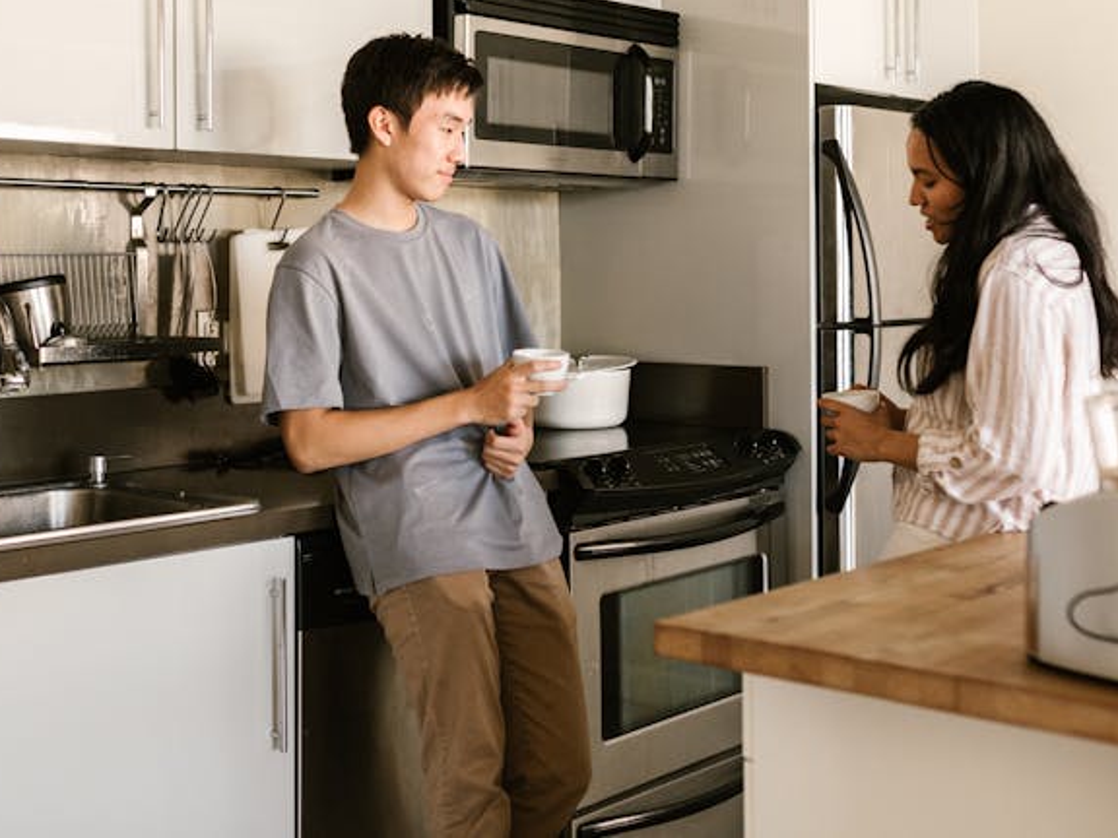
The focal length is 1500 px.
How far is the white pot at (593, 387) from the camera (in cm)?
328.9
